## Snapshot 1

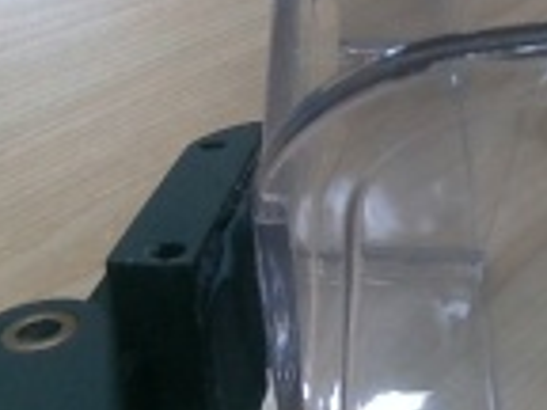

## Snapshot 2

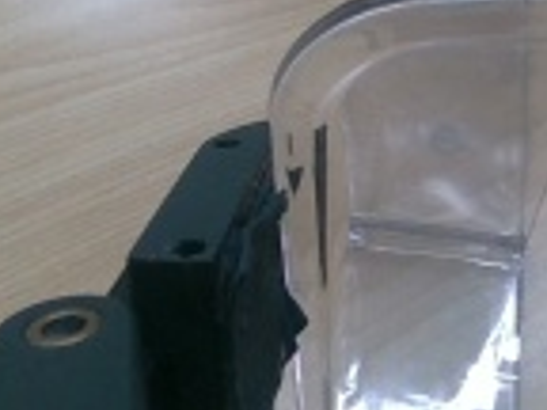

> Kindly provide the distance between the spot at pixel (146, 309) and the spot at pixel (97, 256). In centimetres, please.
From the spot at pixel (146, 309) to the spot at pixel (97, 256) it is 15.2 centimeters.
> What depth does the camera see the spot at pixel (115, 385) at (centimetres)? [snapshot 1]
The spot at pixel (115, 385) sits 7.2 centimeters from the camera.
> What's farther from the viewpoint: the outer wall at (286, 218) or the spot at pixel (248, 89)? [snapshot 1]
Between the outer wall at (286, 218) and the spot at pixel (248, 89), the greater distance from the camera belongs to the spot at pixel (248, 89).
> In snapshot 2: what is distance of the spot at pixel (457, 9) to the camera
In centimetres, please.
Measured from the camera, the spot at pixel (457, 9) is 8.4 centimeters away.
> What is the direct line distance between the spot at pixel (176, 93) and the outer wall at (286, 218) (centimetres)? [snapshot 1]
From the spot at pixel (176, 93) to the outer wall at (286, 218) it is 17.2 centimeters.
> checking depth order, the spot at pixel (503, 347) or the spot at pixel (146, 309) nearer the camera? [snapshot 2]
Comparing the spot at pixel (503, 347) with the spot at pixel (146, 309), the nearer to the camera is the spot at pixel (146, 309).
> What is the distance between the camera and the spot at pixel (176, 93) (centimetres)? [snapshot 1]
From the lens, the spot at pixel (176, 93) is about 25.6 centimeters away.
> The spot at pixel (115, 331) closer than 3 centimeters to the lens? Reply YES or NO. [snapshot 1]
NO
